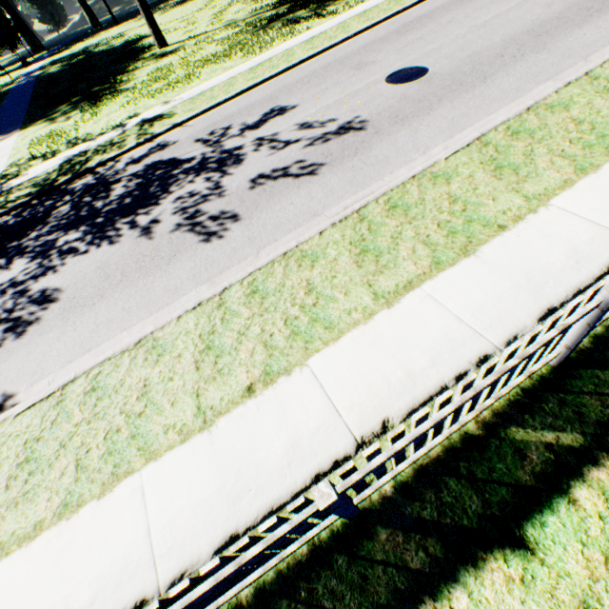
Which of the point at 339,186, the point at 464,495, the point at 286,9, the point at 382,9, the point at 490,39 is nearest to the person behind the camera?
the point at 464,495

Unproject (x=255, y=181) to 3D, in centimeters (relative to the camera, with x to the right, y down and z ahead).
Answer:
(-112, -282, 698)

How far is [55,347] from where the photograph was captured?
5.32m

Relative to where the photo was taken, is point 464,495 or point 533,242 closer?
point 464,495

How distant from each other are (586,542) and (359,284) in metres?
3.15

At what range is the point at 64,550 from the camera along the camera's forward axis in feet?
10.4

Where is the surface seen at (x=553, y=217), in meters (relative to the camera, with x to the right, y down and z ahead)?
(3.33, -1.16, 4.07)

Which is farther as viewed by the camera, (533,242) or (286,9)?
(286,9)

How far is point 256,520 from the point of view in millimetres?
2873

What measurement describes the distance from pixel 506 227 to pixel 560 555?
3.58m

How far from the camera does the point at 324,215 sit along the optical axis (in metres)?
5.58

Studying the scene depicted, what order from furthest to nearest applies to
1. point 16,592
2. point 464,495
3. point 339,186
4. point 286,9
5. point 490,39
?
point 286,9 → point 490,39 → point 339,186 → point 16,592 → point 464,495

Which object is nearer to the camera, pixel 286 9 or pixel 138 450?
pixel 138 450

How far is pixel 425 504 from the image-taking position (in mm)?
2693

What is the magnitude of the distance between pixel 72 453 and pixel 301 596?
10.5ft

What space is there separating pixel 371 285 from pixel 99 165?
1102 centimetres

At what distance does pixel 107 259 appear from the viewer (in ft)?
21.7

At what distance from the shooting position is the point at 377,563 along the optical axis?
2.54m

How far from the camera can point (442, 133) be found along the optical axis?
6164 mm

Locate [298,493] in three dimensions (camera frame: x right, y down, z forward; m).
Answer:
(-0.06, 1.81, 2.92)

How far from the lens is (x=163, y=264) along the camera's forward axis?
235 inches

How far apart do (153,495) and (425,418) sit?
3008 millimetres

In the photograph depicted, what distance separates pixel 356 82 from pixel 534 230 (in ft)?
24.8
